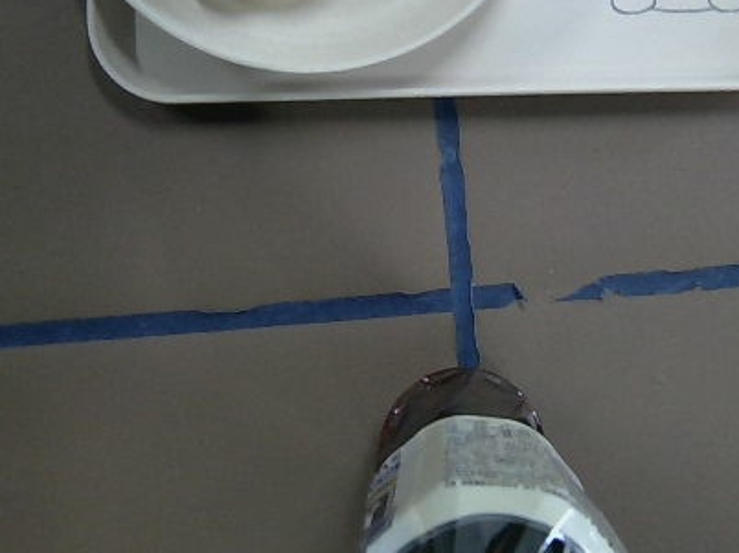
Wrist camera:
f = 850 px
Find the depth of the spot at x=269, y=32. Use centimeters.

Roughly 35 cm.

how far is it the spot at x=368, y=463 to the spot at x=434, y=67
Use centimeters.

Best guess: 17 cm.

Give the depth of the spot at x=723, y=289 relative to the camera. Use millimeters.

Somewhere near 357 mm.

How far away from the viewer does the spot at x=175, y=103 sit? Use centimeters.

That's 36 cm.

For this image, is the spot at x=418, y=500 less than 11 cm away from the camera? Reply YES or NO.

NO

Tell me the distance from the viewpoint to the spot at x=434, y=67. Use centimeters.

Roughly 36 cm from the viewpoint.

